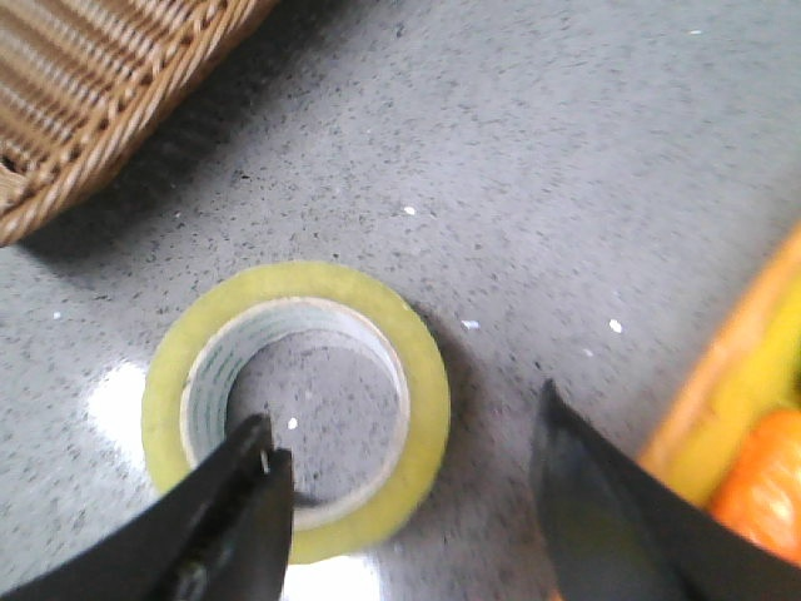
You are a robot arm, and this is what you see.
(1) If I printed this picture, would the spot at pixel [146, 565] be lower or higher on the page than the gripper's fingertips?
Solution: Lower
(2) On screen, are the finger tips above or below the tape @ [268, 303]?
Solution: Below
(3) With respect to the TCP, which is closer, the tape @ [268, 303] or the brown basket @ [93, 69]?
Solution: The tape
